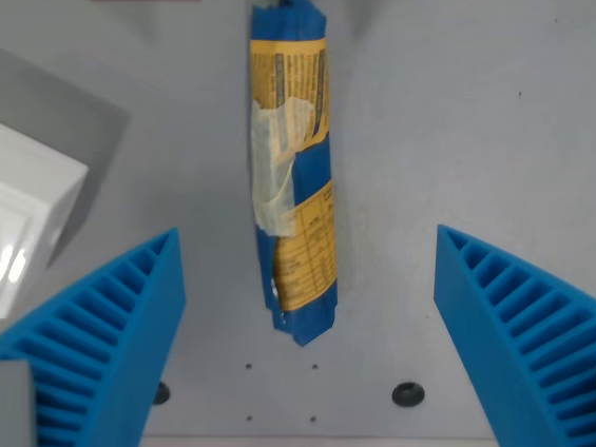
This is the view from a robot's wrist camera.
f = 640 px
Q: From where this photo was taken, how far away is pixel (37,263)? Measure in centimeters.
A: around 28.4 centimetres
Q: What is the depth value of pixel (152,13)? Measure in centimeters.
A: around 27.0 centimetres
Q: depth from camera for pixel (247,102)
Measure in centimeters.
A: around 28.5 centimetres
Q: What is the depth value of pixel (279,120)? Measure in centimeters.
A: around 25.3 centimetres
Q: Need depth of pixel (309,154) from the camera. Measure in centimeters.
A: around 26.9 centimetres
